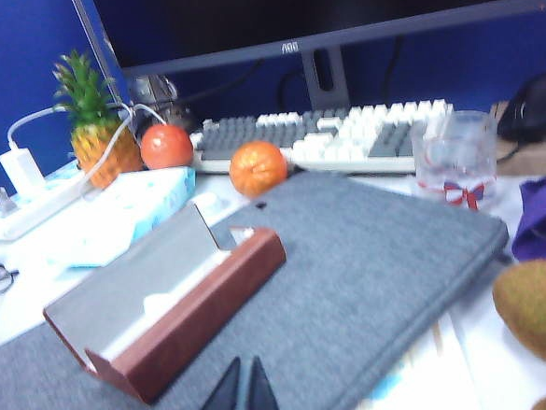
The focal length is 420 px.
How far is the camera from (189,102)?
2.557 feet

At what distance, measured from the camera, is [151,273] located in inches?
15.00

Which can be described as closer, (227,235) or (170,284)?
(170,284)

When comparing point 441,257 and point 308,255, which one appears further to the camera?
point 308,255

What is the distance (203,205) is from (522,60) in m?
0.46

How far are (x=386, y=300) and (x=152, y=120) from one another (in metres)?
0.57

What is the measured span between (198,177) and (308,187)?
0.26 metres

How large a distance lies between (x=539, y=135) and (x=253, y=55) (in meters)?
0.36

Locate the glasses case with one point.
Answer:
(182, 303)

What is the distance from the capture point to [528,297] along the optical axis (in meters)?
0.26

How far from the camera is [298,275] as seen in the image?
35.1 cm

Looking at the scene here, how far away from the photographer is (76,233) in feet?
1.73

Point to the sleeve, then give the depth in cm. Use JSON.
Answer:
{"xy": [373, 258], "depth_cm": 34.2}

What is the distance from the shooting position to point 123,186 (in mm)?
629

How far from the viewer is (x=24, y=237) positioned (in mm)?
663

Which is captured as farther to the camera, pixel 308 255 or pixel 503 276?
pixel 308 255

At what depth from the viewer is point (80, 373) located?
1.103 feet

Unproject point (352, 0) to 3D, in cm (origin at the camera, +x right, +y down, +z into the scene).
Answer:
(9.2, -23.7, 48.9)

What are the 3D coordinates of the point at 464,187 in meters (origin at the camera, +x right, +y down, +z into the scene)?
(0.188, -0.017, 0.413)
